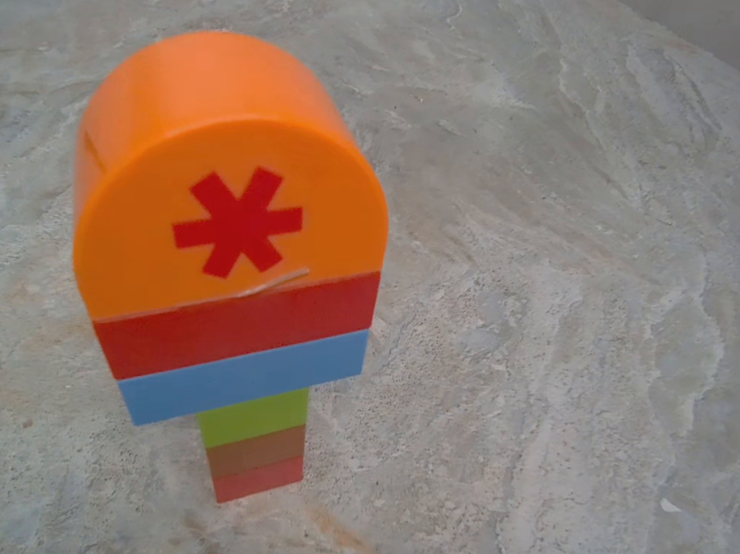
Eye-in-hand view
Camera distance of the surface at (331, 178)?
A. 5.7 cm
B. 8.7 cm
B
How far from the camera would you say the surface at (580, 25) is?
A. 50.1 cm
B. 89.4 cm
A
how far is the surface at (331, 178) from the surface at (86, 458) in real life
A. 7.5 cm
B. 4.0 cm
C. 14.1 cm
C
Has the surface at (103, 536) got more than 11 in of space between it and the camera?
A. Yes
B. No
B
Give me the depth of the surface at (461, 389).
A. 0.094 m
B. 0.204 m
B
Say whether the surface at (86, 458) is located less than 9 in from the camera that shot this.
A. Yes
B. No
A
